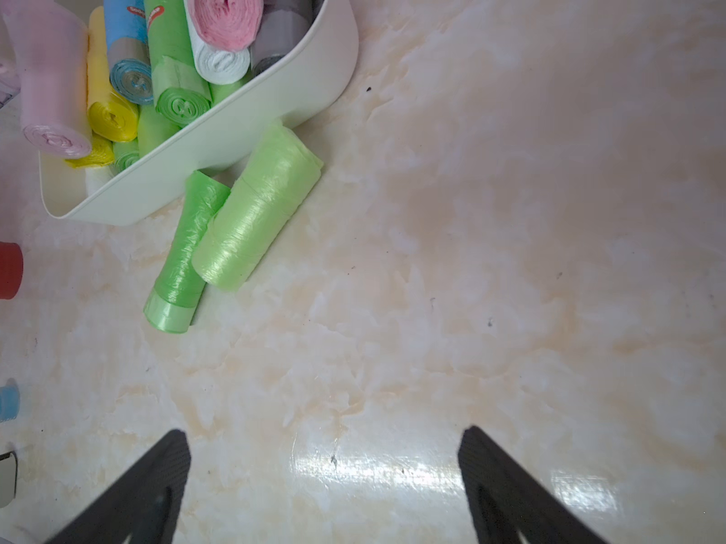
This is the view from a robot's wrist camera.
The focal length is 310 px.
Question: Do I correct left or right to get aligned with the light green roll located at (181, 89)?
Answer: left

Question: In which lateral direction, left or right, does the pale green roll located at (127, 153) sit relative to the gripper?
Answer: left

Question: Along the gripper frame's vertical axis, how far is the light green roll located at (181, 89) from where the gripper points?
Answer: up: 10.1 centimeters

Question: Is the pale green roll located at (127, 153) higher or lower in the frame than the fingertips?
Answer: higher

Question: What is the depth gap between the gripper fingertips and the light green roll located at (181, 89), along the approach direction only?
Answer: 21.3 centimeters

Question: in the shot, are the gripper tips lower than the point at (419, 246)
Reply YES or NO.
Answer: YES

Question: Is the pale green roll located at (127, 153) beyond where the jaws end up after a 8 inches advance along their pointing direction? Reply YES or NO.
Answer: YES

